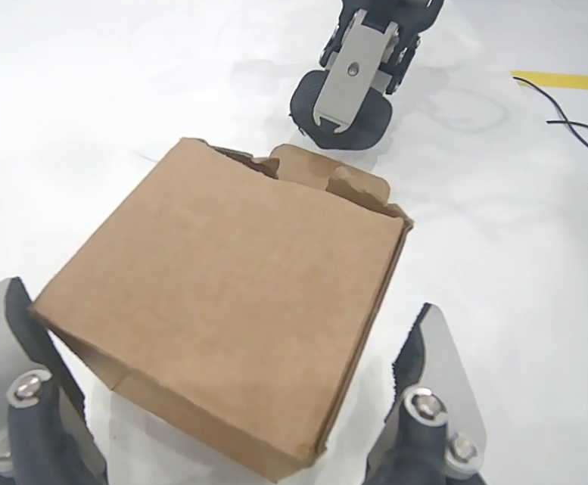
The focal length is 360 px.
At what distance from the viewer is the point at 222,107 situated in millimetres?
283

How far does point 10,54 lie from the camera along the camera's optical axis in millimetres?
303

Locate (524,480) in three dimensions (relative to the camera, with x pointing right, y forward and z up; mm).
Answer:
(97, 150, -98)

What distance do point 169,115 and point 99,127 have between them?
5.2 cm

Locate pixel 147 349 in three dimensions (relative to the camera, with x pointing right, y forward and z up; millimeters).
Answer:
(-35, 80, -25)

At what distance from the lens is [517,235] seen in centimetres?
24.0

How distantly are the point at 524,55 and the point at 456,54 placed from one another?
1646 millimetres

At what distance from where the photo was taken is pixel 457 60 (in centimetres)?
36.8

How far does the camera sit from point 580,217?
0.26 m

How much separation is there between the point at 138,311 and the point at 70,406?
2.7 cm

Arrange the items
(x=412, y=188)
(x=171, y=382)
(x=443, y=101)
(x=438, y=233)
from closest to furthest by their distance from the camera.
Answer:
(x=171, y=382), (x=438, y=233), (x=412, y=188), (x=443, y=101)

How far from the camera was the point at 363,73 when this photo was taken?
7.67 inches

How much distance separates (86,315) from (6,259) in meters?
0.14

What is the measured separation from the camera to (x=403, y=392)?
3.42 inches

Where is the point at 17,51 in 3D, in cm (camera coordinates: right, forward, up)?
(-24.9, 30.5, 17.7)

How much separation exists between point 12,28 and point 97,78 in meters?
0.14

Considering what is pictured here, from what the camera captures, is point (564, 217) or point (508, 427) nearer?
point (508, 427)

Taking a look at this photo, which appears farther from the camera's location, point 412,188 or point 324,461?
point 412,188

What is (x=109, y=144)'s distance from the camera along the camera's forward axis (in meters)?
0.24

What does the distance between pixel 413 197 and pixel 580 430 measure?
0.15m

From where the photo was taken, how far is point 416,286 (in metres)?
0.21

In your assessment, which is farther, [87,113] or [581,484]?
[87,113]

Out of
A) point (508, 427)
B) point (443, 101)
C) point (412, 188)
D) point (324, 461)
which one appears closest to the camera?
point (324, 461)
